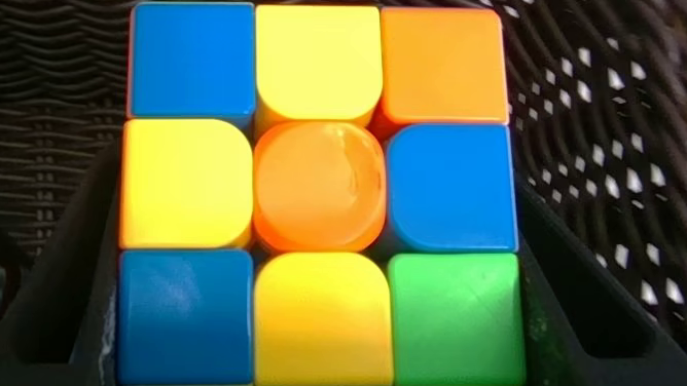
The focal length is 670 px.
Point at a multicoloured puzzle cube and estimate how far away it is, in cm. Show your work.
Location: (322, 277)
Edge pixels: (120, 198), (514, 198)
Apparent size = 514 − 120 = 394 px
True size ≈ 6.0 cm
Depth = focal length × true size ÷ apparent size = 670 × 6.0 ÷ 394 = 10.2 cm
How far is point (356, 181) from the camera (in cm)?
10.1
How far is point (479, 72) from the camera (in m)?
0.10
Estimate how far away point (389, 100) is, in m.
0.10
